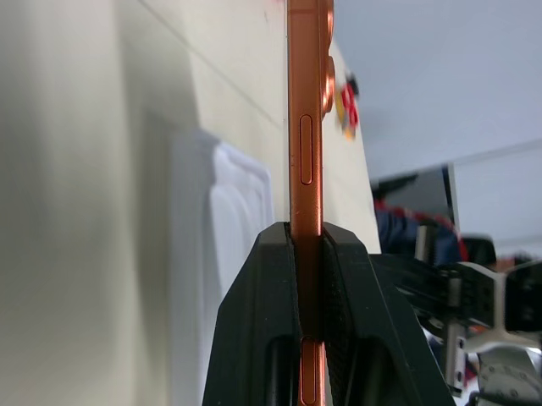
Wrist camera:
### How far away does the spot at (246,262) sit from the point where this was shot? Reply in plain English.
That's 7.7 cm.

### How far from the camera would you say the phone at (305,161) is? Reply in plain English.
It's about 8.4 cm away.

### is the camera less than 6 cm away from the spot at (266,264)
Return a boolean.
false

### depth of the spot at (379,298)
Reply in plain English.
It's roughly 6.3 cm from the lens.

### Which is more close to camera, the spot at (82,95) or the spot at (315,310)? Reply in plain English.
It's the spot at (315,310).

